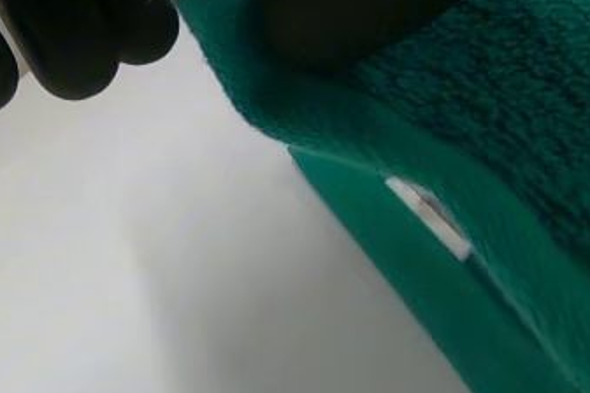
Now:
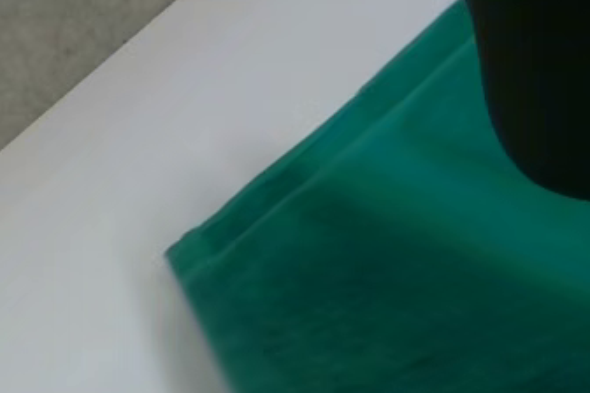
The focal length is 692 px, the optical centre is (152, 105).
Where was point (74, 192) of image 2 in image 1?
[163, 83]
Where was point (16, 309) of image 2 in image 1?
[112, 200]
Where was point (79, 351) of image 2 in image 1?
[199, 244]
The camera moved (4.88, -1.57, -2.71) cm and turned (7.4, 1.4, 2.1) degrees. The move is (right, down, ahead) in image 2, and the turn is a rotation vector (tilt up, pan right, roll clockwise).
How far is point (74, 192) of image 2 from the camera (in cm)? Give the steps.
Match in image 1: (163, 83)
Lens distortion: small
Without the rotation = (163, 83) rotated by (-7.4, -1.4, -2.1) degrees = (147, 172)
Disparity in x = 147 - 74 = 73 px
Pixels from centre = 147 - 152 = -5 px
Depth = (focal length · move right - pixels from centre · move ahead) / disparity = (692 · 4.88 - (-5) · (-2.71)) / 73 = (3376.96 - 13.55) / 73 = 3363.41 / 73 = 46.1 cm
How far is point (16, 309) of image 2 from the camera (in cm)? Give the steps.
Match in image 1: (112, 200)
Lens distortion: small
Without the rotation = (112, 200) rotated by (-7.4, -1.4, -2.1) degrees = (99, 295)
Disparity in x = 99 - 16 = 83 px
Pixels from centre = 99 - 152 = -53 px
Depth = (focal length · move right - pixels from centre · move ahead) / disparity = (692 · 4.88 - (-53) · (-2.71)) / 83 = (3376.96 - 143.63) / 83 = 3233.33 / 83 = 39.0 cm
